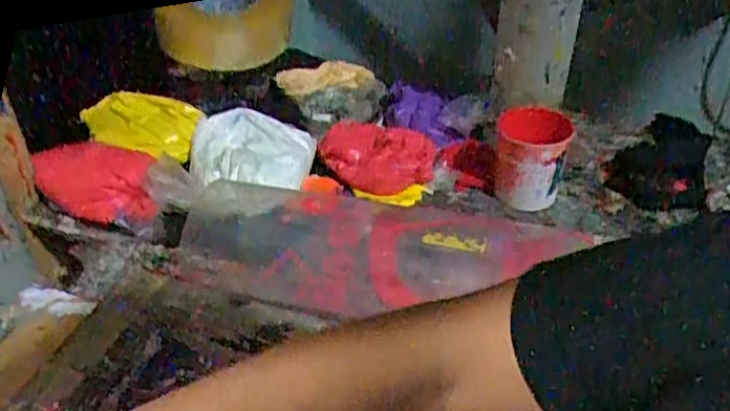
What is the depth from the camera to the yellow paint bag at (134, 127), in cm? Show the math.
Edges: (79, 112), (191, 143)
Real size across the line of sight ≈ 14.0 cm
Size in pixels = √((191 - 79)² + (143 - 112)²) = 116 px
Focal length ≈ 660 px
Depth = focal length × real size / size in pixels = 660 × 14.0 / 116 = 79.7 cm
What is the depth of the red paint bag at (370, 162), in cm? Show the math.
Edges: (317, 150), (433, 166)
Real size across the line of sight ≈ 13.0 cm
Size in pixels = √((433 - 317)² + (166 - 150)²) = 117 px
Depth = focal length × real size / size in pixels = 660 × 13.0 / 117 = 73.3 cm
